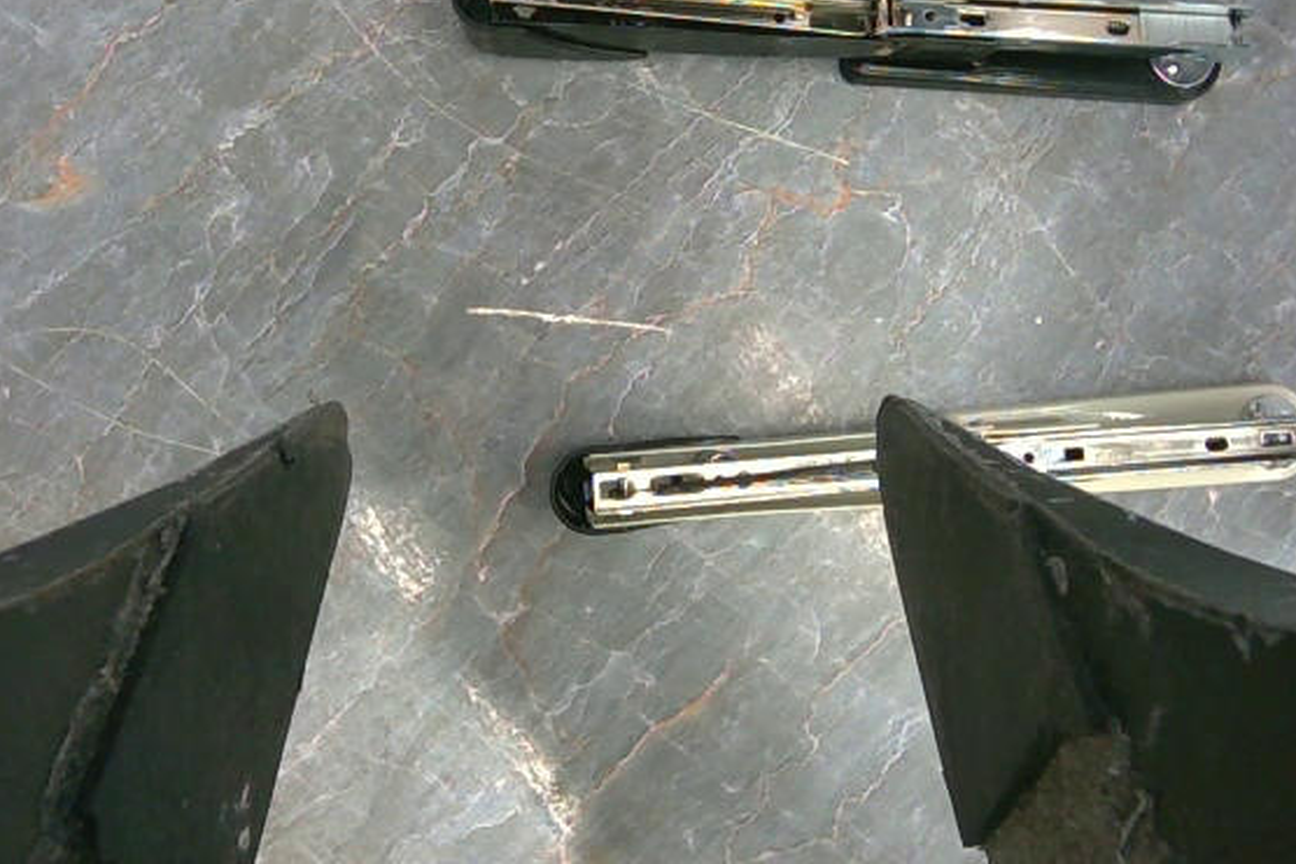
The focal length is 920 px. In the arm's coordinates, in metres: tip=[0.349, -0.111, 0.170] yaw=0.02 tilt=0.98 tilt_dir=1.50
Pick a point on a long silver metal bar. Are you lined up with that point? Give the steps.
Long silver metal bar: pixel (1217, 434)
Where the gripper would land if lowered straight down: (551, 416)
Offset right in the image ≈ 0.231 m
Offset up in the image ≈ -0.009 m
Image right, in the arm's axes = (cos(yaw), sin(yaw)) = (cos(0.02), sin(0.02)) = (1.000, 0.020)
Image up, in the arm's axes = (-sin(yaw), cos(yaw)) = (-0.020, 1.000)
Move = offset right × image right + offset up × image up = 0.231 × (1.000, 0.020) + (-0.009) × (-0.020, 1.000) = (0.231, -0.004) m
Target = tip + move = (0.349, -0.111) + (0.231, -0.004) = (0.580, -0.115) m
Distance to move = √(0.231² + (-0.004)²) = 0.231 m
Lined up (within 0.02 m)? 0.231 ≥ 0.02, so no
